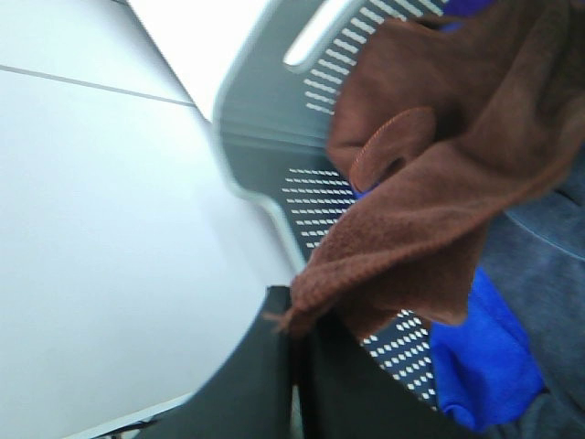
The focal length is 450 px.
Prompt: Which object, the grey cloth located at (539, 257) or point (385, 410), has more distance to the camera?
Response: The grey cloth located at (539, 257) lies farther out.

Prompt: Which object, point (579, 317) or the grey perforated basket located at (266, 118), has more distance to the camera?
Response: The grey perforated basket located at (266, 118) lies farther out.

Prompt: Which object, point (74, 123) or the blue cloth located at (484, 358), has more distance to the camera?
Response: Point (74, 123) lies farther out.

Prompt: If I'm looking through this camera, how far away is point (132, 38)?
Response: It's about 75.1 cm away.

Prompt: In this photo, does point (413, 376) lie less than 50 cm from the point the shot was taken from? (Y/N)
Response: Y.

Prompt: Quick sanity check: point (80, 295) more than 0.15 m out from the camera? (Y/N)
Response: Y.

